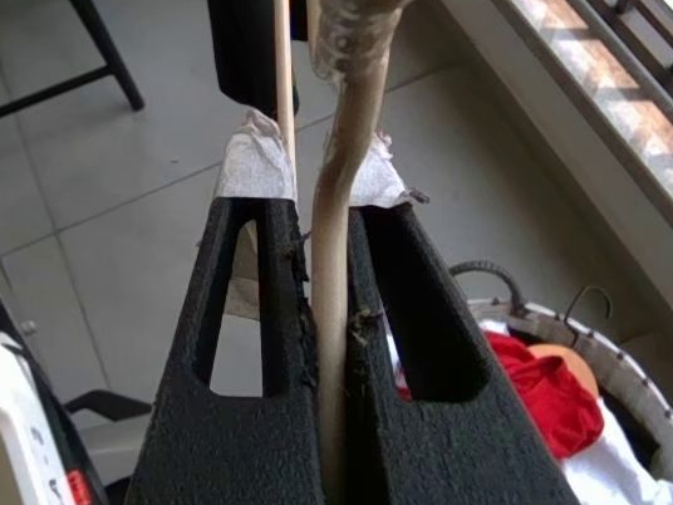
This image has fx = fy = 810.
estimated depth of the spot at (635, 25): 118.7 cm
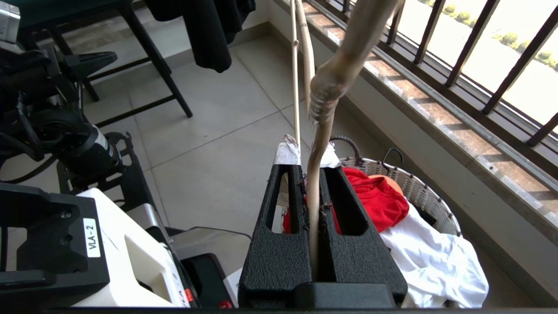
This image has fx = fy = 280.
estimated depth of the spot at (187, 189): 107.6 cm
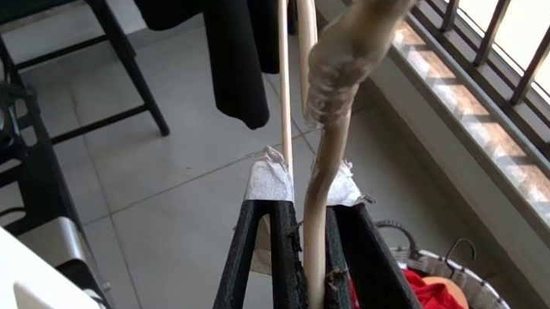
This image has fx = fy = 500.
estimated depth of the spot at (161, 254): 128.9 cm
